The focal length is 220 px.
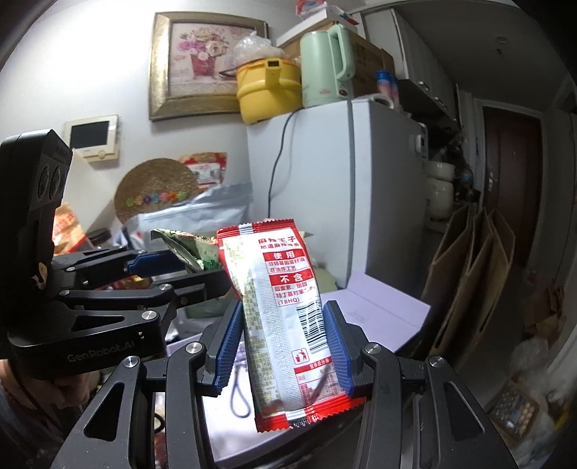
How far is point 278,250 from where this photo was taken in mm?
143

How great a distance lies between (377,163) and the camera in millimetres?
427

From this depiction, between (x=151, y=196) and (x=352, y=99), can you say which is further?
(x=151, y=196)

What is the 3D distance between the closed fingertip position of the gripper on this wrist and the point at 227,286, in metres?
0.042

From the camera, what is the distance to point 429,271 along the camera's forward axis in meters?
0.382

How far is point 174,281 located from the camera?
4.50 inches

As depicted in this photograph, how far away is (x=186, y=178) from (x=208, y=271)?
0.542 meters

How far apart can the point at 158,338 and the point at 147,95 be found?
0.835m

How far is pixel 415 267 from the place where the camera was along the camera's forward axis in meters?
0.827

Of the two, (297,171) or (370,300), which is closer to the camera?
(370,300)

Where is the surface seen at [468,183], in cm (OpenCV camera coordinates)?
(171.1, -58.7, 147.6)

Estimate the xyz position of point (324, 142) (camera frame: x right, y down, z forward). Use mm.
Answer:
(97, -251, 491)

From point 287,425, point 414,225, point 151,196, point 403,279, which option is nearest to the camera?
point 287,425

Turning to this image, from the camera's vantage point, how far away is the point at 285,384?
3.71 inches

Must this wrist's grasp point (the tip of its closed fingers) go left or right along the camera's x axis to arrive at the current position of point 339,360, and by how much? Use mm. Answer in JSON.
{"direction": "right", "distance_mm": 21}

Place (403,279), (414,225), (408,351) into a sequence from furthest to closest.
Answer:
(403,279) > (414,225) > (408,351)

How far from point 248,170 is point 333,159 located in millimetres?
408

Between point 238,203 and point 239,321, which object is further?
point 238,203

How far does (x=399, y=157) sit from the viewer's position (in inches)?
19.39

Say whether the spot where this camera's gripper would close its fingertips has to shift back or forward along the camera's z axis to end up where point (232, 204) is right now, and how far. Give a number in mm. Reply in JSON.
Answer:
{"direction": "forward", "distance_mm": 215}

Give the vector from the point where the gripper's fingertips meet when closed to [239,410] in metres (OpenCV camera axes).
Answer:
(-0.067, 0.208, 0.131)

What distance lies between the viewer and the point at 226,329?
89 millimetres

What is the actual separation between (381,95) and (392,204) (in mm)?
293

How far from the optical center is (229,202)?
13.48 inches

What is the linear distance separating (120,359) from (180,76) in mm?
854

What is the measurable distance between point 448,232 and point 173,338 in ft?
2.489

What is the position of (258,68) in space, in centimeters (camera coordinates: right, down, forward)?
(-8.0, -55.0, 52.1)
